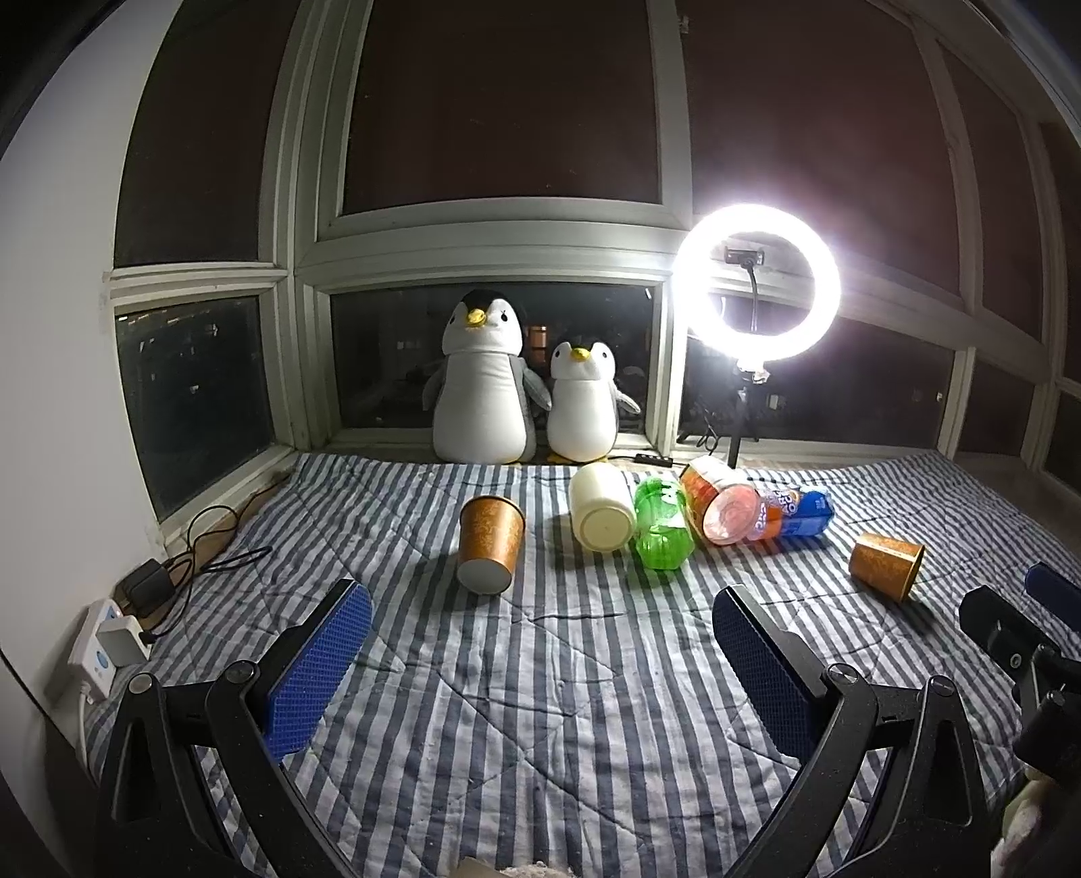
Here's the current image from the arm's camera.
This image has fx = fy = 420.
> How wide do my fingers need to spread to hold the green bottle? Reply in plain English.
Measured across, the green bottle comes to 54 millimetres.
